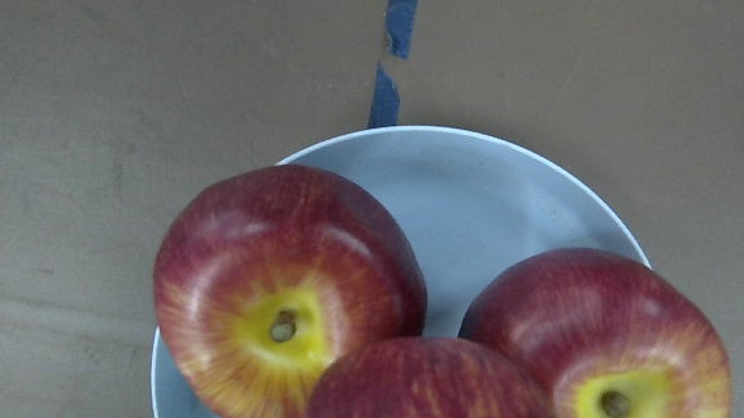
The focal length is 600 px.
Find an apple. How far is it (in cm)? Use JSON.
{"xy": [286, 269], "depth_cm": 15.0}
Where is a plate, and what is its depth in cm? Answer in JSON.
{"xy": [479, 204], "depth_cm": 21.7}
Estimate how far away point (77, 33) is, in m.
0.21
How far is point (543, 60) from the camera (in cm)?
21.3
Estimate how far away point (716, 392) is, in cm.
15.9
